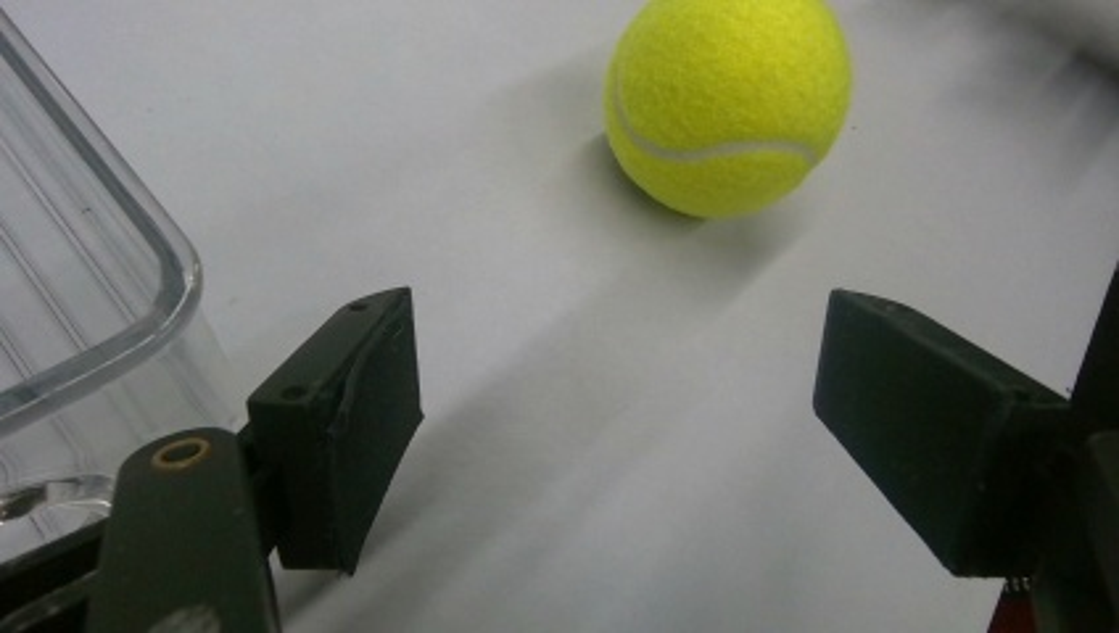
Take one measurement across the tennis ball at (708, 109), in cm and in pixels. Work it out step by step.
Real size ~ 6.2 cm
Endpoints: (605, 109), (845, 109)
Size in pixels = 845 - 605 = 240 px
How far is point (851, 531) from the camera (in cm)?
14.9
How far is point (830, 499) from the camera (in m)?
0.152
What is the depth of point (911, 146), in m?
0.238
